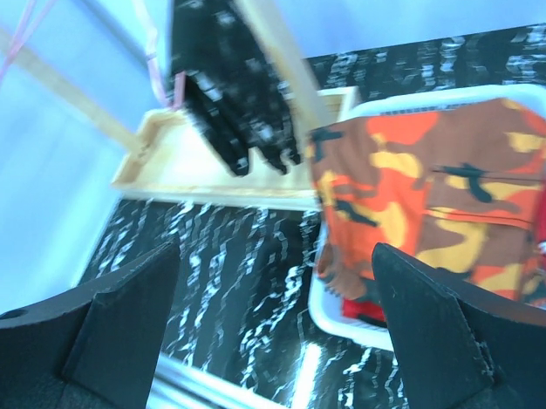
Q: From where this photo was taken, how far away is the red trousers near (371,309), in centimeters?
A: I'd estimate 42.3 cm.
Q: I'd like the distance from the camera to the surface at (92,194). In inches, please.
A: 35.6 in or so.
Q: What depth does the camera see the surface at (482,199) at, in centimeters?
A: It's 37.9 cm away.
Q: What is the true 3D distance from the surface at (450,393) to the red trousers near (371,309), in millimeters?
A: My estimate is 361 mm.
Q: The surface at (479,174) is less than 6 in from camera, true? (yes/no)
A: no
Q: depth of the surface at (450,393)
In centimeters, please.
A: Roughly 8.1 cm from the viewpoint.
